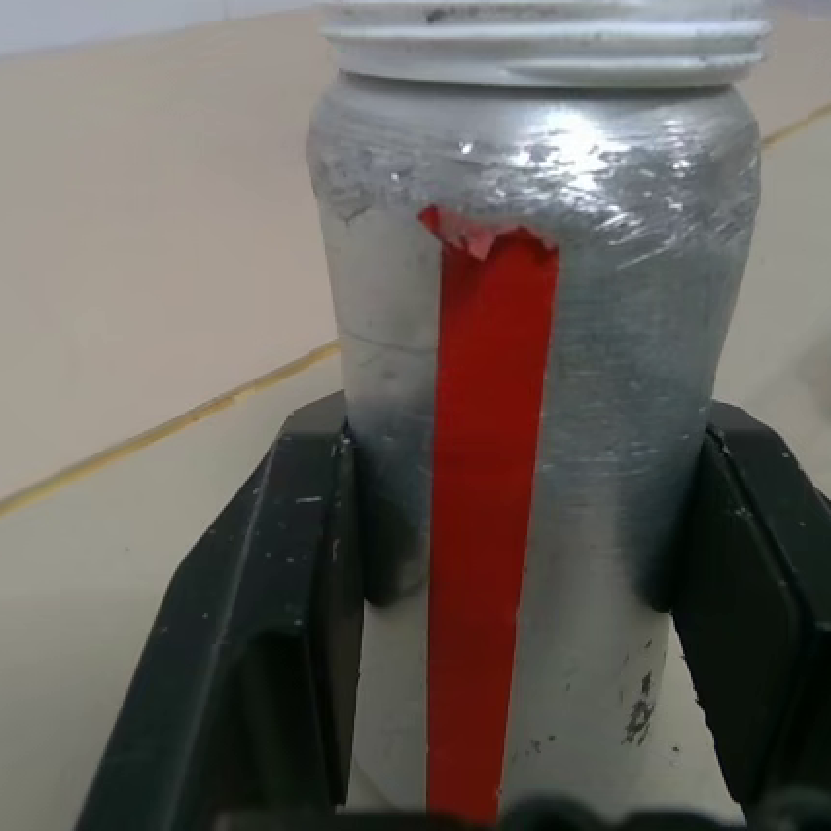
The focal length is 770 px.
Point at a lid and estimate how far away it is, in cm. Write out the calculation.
Position in the image: (423, 24)
Edge pixels: (325, 23), (767, 30)
Apparent span = √((767 − 325)² + (30 − 23)²) = 442 px
Physical span ≈ 3.7 cm
Distance from the camera = focal length × physical span / apparent span = 770 × 3.7 / 442 = 6.4 cm
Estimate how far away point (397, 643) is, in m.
0.088
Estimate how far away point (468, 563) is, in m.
0.069
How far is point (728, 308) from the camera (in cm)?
7.2
